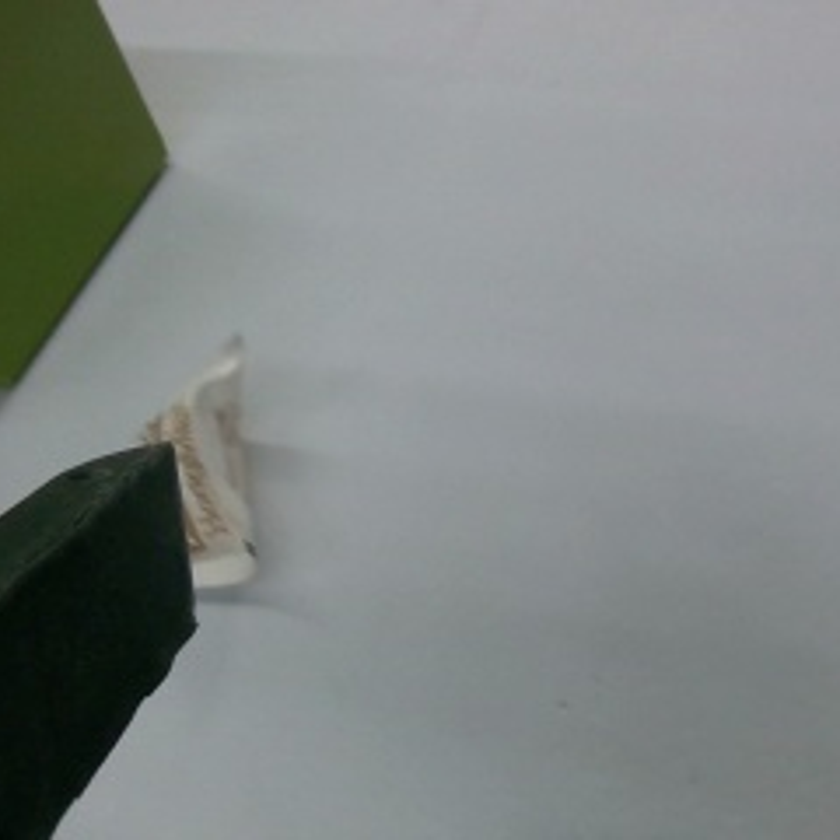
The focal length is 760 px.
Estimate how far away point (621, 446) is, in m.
0.212
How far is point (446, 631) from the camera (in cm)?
18.5
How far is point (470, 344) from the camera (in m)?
0.239
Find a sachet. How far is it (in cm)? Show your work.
Location: (204, 470)
Endpoints: (191, 382), (203, 588)
Size in pixels = √((203 − 191)² + (588 − 382)²) = 206 px
Actual size ≈ 5.3 cm
Depth = focal length × actual size / size in pixels = 760 × 5.3 / 206 = 19.6 cm
